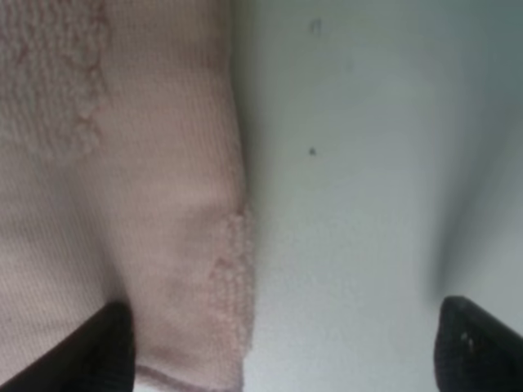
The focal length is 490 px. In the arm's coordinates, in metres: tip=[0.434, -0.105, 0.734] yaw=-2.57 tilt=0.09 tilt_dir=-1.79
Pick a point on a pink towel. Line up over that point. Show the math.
Pink towel: at (122, 185)
Spot straight below the gripper: (277, 308)
Gap right in the image ~ -0.033 m
Gap up in the image ~ 0.039 m
Image right, in the arm's axes = (cos(yaw), sin(yaw)) = (cos(-2.57), sin(-2.57)) = (-0.841, -0.541)
Image up, in the arm's axes = (-sin(yaw), cos(yaw)) = (0.541, -0.841)
Move = gap right * image right + gap up * image up = -0.033 * (-0.841, -0.541) + 0.039 * (0.541, -0.841) = (0.049, -0.015) m
Target = tip + move = (0.434, -0.105) + (0.049, -0.015) = (0.483, -0.120) m
Length of the move = sqrt(0.049**2 + (-0.015)**2) = 0.051 m
Lined up before the move (within 0.02 m)? 0.051 >= 0.02, so no
